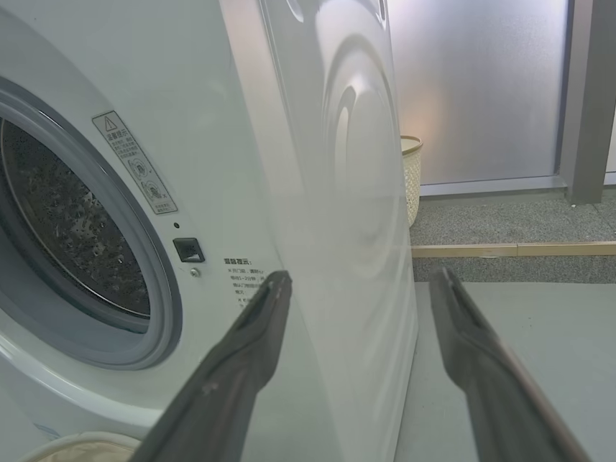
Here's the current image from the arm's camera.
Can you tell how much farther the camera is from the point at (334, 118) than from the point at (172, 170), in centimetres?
Looks like 7.1cm.
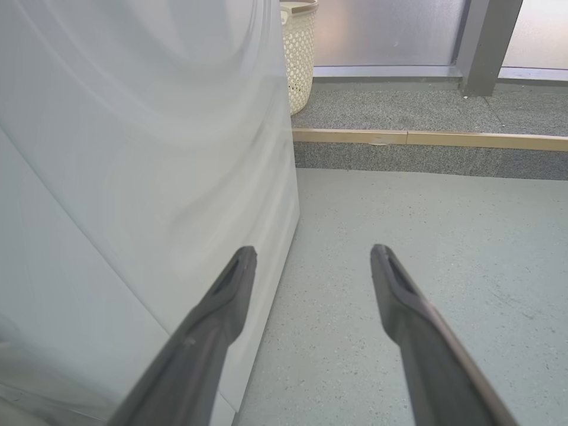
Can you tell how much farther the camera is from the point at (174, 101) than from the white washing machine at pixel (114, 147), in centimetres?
Looks like 4.5cm.
